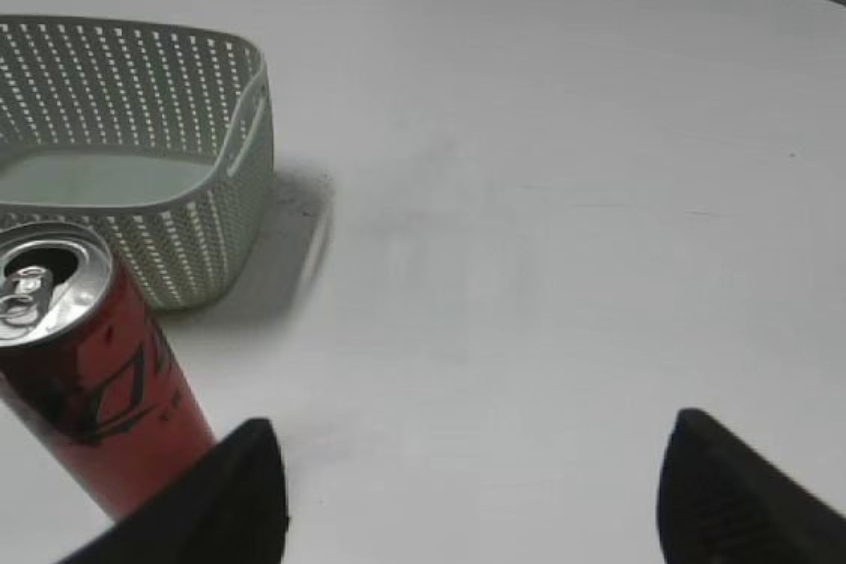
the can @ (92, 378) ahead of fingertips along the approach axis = 11.4 centimetres
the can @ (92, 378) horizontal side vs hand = Left
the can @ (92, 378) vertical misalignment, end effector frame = Down 4.2 centimetres
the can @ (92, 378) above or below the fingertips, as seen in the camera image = Above
